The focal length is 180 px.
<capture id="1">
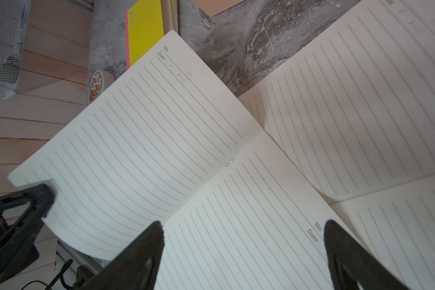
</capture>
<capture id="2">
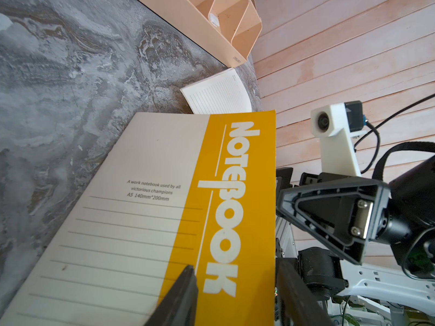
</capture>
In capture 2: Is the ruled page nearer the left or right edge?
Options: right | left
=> left
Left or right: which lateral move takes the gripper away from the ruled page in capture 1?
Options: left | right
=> left
